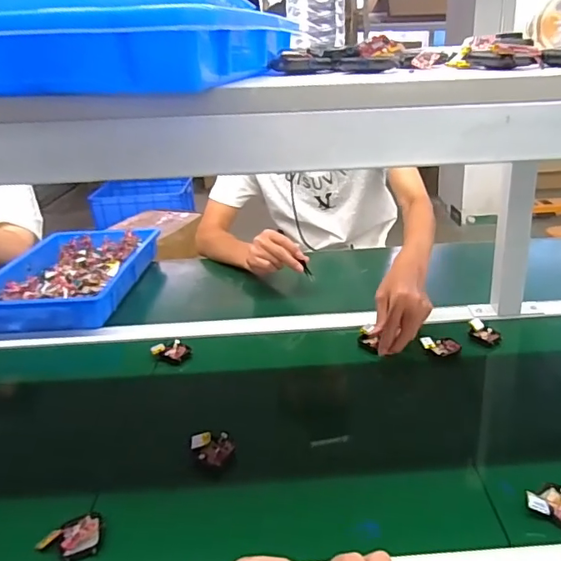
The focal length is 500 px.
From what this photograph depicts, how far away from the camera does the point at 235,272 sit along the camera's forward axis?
1.04m

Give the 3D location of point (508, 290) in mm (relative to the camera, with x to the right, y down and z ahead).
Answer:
(368, 15, 786)

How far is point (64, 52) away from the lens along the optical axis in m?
0.27

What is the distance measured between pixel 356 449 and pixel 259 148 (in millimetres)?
1044

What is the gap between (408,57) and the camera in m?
0.39

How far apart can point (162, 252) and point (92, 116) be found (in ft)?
7.43

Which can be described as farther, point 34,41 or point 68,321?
point 68,321

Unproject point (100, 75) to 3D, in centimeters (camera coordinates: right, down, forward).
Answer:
(-9.9, -11.4, 27.8)

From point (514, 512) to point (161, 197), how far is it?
259.8 cm

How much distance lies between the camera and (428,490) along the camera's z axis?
0.53m

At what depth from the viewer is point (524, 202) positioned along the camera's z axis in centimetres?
71.8

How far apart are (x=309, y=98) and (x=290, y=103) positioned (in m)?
0.01

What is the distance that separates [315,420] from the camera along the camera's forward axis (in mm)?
1237

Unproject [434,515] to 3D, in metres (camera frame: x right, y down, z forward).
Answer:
(0.154, 0.229, 0.508)

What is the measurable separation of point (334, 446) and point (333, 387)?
0.13 m

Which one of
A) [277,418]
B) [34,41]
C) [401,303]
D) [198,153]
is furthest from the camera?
[277,418]

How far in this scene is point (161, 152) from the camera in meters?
0.33

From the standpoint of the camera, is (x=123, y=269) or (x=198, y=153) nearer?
(x=198, y=153)

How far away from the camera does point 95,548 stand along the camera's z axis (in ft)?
1.68

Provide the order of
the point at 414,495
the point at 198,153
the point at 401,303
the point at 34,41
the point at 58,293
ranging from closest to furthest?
the point at 34,41 → the point at 198,153 → the point at 414,495 → the point at 401,303 → the point at 58,293

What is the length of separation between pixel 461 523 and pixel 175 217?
231.4 cm

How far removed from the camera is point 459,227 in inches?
107.80

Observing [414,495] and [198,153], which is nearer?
[198,153]
